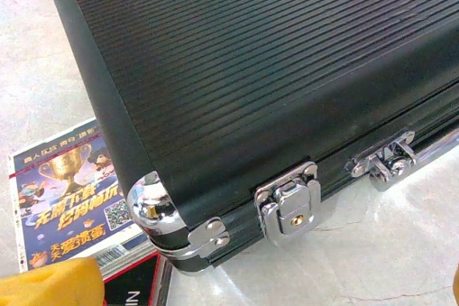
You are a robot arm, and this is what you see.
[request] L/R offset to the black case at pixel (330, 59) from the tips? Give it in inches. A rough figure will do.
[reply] About 1 inch right.
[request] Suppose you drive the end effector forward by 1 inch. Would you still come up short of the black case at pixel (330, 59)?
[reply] yes
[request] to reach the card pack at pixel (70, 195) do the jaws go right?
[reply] no
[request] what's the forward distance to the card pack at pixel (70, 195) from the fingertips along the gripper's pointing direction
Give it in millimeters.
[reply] The card pack at pixel (70, 195) is 80 millimeters ahead.
